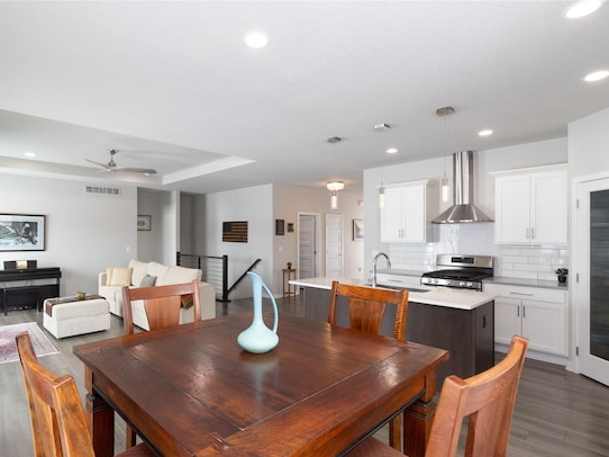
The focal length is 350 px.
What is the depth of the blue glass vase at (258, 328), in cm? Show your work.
Edge pixels: (260, 277), (248, 352)
Real size ≈ 34.0 cm
Apparent size = √((260 - 248)² + (352 - 277)²) = 76 px
Depth = focal length · real size / apparent size = 350 · 34.0 / 76 = 156.6 cm
